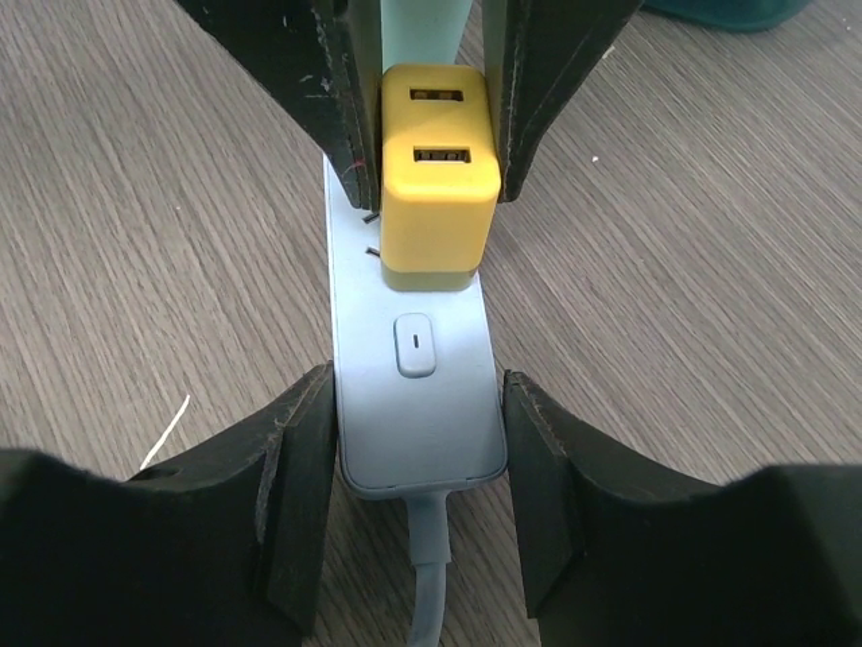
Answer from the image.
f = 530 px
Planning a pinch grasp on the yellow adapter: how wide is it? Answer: About 2.5 cm.
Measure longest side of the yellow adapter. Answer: It measures roughly 5.5 cm.
